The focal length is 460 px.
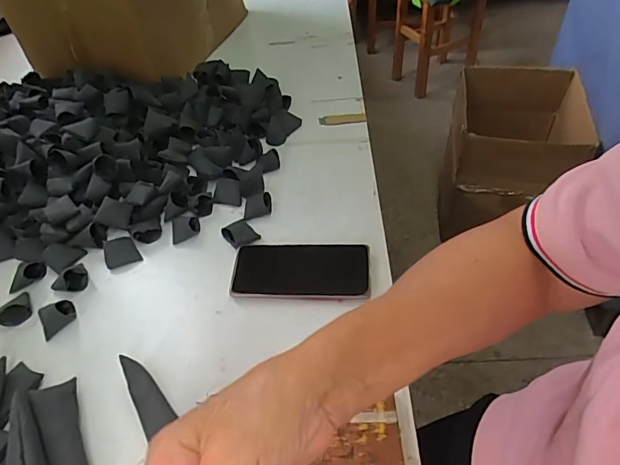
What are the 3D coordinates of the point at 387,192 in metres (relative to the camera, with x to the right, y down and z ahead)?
(0.281, -0.145, 1.663)

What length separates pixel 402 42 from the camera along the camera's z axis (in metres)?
1.99

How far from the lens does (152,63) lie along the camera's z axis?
2.891 feet

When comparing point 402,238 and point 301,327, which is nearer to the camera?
point 301,327

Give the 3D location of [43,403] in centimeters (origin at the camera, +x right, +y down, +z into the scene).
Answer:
(-25.2, 16.1, 43.1)

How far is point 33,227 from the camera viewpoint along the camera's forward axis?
0.60 meters

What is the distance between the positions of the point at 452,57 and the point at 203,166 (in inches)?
78.96

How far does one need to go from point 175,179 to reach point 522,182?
101.9 cm

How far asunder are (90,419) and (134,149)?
1.236 ft

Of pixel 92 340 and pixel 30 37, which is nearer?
pixel 92 340

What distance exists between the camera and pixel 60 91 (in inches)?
29.05

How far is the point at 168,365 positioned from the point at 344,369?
0.31m

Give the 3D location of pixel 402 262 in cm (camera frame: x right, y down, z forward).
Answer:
(29.4, 9.6, 144.4)

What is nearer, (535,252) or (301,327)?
(535,252)

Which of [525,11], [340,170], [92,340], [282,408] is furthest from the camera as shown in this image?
[525,11]

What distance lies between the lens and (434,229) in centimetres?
164.5

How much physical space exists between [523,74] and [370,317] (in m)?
1.35

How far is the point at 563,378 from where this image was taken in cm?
42.3

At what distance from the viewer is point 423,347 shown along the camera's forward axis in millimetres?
271

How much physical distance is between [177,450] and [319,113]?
64.6cm

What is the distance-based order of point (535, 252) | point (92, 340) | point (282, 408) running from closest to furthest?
1. point (282, 408)
2. point (535, 252)
3. point (92, 340)

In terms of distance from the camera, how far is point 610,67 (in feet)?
3.92

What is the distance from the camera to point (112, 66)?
839mm
